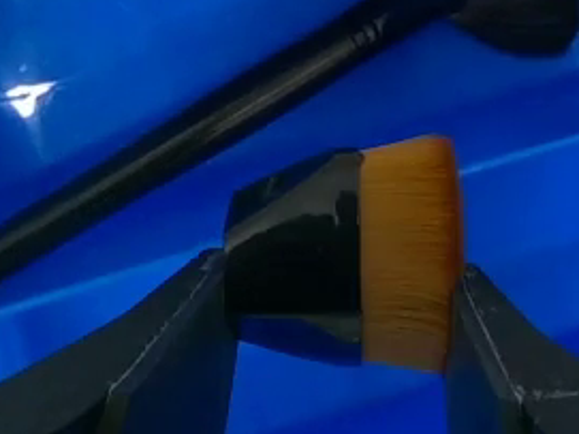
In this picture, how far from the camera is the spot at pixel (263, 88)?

20.0 cm

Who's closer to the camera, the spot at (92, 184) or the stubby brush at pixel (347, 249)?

The stubby brush at pixel (347, 249)

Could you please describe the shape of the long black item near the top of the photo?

It is a long, thin, straight rod that widens into a darker tip at one end.

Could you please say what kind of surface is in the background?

The background is a shiny, bright blue surface with ridges or folds running across it.

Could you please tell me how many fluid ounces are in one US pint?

There are 16 US fluid ounces in one US pint.

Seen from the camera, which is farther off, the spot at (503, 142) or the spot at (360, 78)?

The spot at (360, 78)

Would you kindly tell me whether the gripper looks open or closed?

Partly open, around an object

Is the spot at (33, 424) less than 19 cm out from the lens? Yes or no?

Yes

